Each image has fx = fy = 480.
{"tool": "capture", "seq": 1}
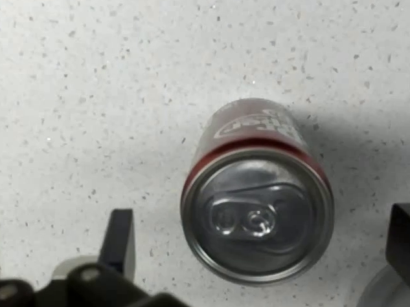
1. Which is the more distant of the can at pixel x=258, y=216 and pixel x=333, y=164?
pixel x=333, y=164
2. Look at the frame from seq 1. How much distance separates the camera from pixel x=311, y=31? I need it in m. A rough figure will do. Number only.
0.25
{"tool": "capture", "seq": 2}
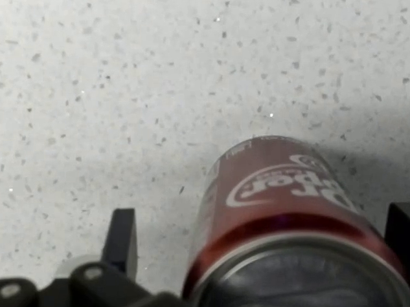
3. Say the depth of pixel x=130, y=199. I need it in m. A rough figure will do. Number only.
0.21
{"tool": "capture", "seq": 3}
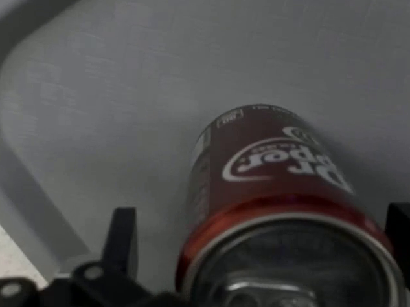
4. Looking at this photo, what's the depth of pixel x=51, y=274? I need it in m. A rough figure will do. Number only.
0.22
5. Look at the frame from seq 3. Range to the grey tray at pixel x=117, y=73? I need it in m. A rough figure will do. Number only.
0.20
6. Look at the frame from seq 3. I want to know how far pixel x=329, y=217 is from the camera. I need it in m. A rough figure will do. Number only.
0.12
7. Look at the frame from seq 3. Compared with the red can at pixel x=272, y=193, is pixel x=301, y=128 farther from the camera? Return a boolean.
True
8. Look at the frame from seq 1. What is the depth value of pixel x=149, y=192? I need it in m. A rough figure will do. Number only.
0.28
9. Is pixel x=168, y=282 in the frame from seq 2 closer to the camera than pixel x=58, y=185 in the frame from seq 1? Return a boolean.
True
